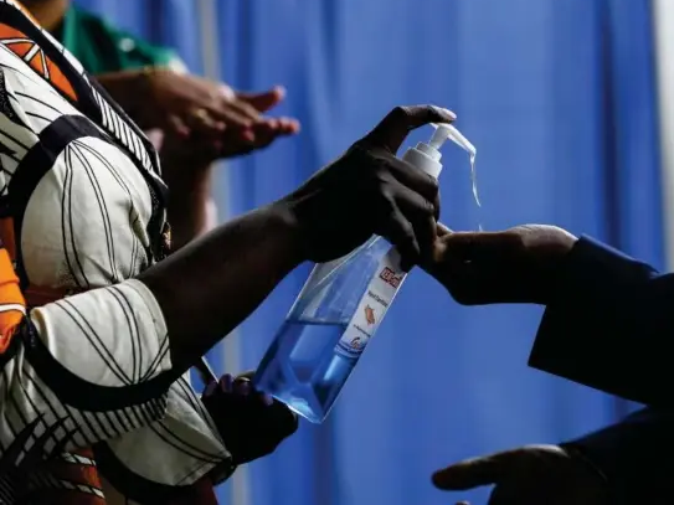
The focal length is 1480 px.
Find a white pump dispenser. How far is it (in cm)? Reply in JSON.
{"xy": [432, 149], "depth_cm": 106.0}
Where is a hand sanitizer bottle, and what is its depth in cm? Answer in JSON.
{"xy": [341, 310], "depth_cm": 107.3}
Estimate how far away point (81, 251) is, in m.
0.966
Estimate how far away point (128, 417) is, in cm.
95.5
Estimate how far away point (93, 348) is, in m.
0.922
